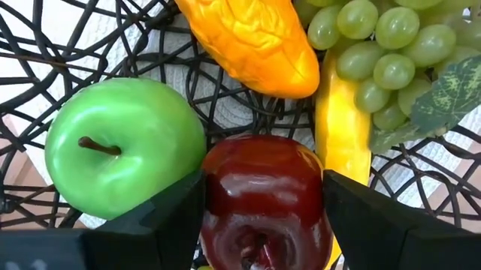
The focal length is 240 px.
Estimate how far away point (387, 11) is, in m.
0.099
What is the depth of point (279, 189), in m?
0.094
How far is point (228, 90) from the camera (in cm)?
16.9
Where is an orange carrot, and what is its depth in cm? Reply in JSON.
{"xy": [248, 41], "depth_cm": 10.9}
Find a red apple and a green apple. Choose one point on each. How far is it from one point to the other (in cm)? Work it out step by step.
Red apple: pixel (263, 187), depth: about 9.4 cm
Green apple: pixel (124, 146), depth: about 10.6 cm
Gap across the image: about 6.2 cm
Depth gap = 10.6 - 9.4 = 1.2 cm
Total distance = sqrt(gap across the image^2 + depth gap^2) = sqrt(6.2^2 + 1.2^2) = 6.3 cm
